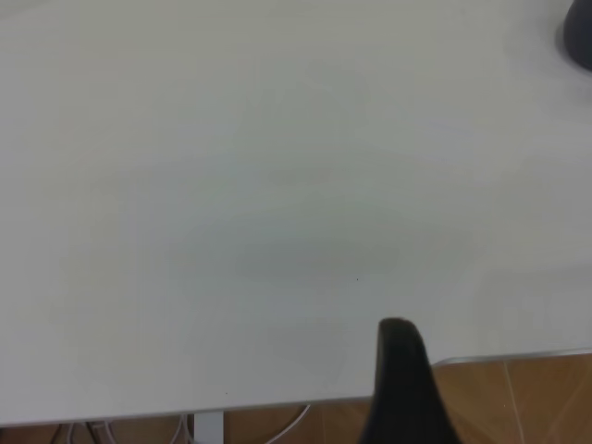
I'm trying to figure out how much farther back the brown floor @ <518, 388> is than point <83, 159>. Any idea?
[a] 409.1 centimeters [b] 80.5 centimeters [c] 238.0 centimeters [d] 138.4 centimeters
b
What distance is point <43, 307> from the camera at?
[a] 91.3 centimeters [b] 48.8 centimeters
b
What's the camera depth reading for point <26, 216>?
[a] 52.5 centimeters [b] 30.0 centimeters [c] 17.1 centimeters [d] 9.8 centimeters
a
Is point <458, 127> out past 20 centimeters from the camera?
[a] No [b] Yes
b
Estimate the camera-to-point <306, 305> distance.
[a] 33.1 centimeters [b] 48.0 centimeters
b
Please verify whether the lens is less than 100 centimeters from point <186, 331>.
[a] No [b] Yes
b
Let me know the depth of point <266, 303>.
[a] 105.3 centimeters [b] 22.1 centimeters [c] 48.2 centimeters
c
